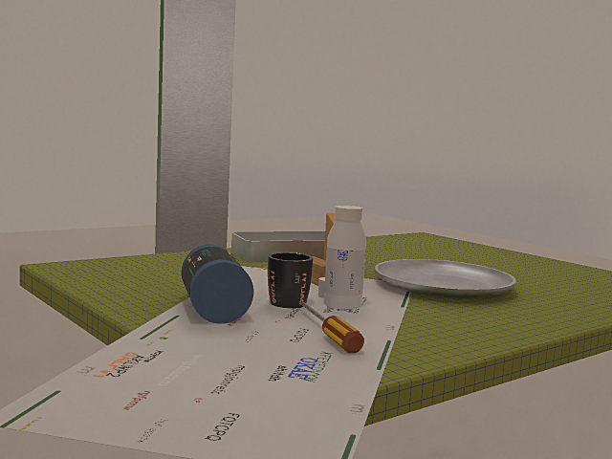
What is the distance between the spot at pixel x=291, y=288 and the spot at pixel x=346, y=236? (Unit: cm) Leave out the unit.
8.3
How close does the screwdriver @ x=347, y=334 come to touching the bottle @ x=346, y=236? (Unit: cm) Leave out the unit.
4.3
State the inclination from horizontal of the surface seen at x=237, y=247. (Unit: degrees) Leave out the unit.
90
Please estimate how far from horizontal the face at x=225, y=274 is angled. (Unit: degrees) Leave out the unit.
90
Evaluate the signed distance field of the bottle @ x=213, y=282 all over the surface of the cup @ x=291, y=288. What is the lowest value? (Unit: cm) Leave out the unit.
3.0
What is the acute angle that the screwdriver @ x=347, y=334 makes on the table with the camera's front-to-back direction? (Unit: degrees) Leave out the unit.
20
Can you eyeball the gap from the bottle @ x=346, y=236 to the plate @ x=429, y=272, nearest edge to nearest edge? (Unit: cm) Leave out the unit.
6.7
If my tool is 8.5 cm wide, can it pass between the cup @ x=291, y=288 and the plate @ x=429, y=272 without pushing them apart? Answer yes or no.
Yes
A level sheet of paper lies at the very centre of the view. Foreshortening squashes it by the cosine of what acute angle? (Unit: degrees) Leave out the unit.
81
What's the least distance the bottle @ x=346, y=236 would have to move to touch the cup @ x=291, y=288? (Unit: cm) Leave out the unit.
1.6
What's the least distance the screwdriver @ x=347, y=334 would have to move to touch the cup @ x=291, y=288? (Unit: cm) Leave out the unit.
1.9
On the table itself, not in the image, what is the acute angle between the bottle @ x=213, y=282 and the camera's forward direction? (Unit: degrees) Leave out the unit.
16
